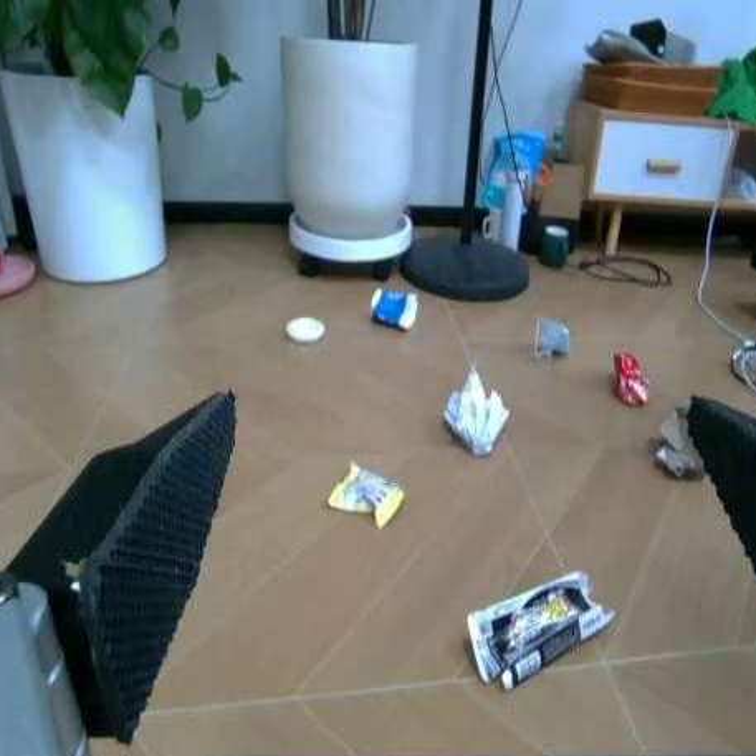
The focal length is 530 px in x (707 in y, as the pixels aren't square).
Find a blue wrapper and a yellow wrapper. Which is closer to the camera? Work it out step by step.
Blue wrapper: pixel (392, 310), depth: about 140.4 cm
Yellow wrapper: pixel (364, 493), depth: about 90.2 cm
Comparison: 90.2 < 140.4
Closer: yellow wrapper
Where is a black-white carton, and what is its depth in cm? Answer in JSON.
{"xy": [540, 624], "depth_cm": 71.0}
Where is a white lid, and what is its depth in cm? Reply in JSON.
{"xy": [306, 330], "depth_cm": 133.4}
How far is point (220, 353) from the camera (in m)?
1.26
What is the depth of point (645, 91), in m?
1.76
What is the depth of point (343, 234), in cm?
156.3
